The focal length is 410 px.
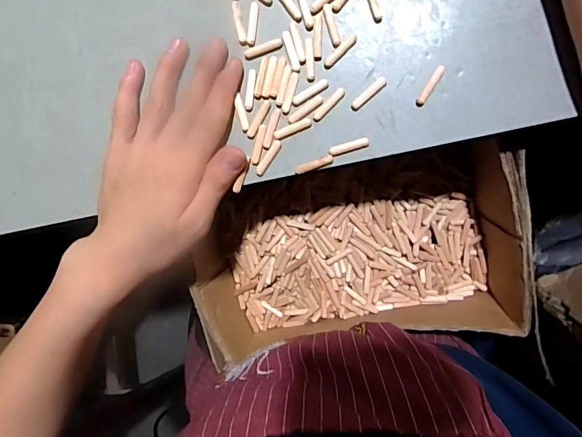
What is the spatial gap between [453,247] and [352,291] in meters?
0.119

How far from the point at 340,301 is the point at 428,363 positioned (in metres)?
0.160

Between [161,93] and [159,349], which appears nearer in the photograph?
[161,93]

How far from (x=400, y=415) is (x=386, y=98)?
0.212 m

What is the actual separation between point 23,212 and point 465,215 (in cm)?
42.5

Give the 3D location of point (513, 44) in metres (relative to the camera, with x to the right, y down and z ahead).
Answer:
(0.156, -0.122, 0.280)

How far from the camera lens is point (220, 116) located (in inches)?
11.78

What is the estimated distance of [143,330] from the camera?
1.289m

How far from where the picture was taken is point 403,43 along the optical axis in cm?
29.0

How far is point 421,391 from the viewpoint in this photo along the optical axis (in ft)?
0.843

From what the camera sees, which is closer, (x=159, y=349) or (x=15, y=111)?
(x=15, y=111)

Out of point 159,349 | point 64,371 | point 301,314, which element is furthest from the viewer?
point 159,349

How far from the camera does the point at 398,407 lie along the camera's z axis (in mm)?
253

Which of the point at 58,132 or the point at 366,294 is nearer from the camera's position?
the point at 58,132

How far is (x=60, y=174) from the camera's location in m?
0.350

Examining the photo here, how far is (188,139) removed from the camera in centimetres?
29.8

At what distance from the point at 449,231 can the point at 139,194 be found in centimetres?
31.4

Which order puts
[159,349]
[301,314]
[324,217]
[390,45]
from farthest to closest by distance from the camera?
[159,349] > [301,314] > [324,217] > [390,45]

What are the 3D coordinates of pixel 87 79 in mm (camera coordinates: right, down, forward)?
(-163, -112, 333)

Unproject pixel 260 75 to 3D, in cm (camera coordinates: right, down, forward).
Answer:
(-2.2, -10.7, 30.5)

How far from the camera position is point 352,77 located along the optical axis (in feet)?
0.975

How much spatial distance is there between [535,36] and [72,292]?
0.380 meters

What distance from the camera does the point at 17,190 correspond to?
0.357 meters
